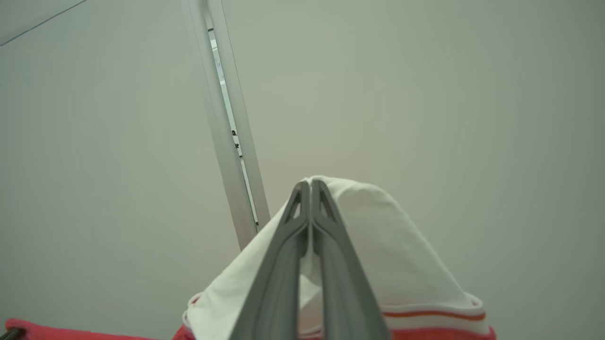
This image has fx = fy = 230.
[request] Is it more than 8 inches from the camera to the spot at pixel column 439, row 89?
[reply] Yep.
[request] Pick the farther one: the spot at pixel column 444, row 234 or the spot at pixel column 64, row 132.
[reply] The spot at pixel column 64, row 132.
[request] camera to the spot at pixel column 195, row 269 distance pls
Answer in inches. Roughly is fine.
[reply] About 20 inches.
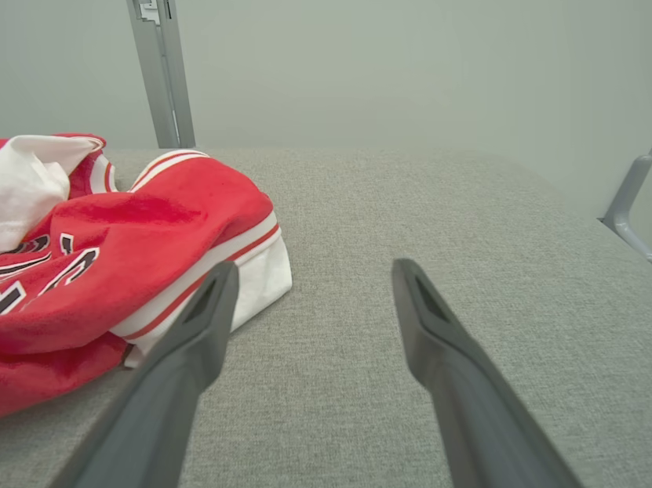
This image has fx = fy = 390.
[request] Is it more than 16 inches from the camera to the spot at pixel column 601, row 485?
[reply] Nope.
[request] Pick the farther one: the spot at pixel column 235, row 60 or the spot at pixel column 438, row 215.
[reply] The spot at pixel column 235, row 60.
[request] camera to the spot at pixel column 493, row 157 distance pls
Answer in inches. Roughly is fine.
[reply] About 19 inches.
